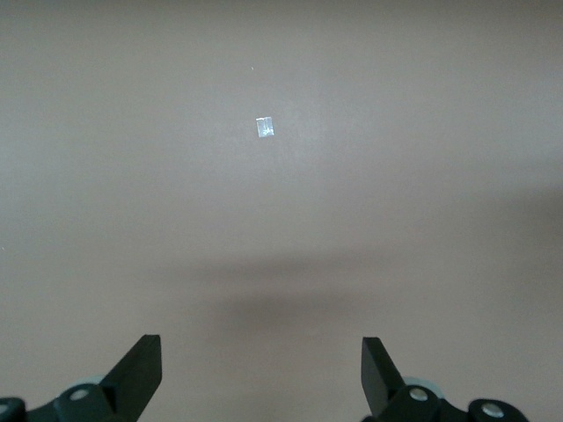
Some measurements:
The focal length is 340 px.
[request] How far away along the pointing direction is the small pale scrap from the gripper fingertips in mm?
[reply] 401 mm
[request] camera view, up or down, to get the fingers pointed at the small pale scrap
[reply] up
